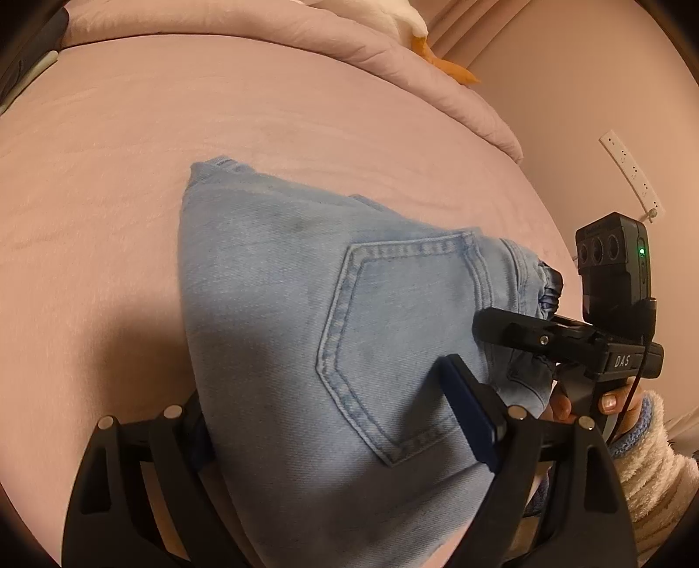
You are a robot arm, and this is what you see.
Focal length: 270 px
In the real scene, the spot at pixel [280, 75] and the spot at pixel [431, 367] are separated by 29.7 cm, point to point.
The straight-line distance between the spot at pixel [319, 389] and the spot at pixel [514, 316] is 9.7 cm.
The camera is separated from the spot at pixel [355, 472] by 8.1 cm.
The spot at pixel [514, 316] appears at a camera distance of 11.3 cm.
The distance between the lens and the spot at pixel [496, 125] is 50.7 cm.
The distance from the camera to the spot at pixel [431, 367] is 10.7 cm.
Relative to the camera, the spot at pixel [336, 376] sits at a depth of 9.0 cm.
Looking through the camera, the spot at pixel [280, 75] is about 21.0 cm away.
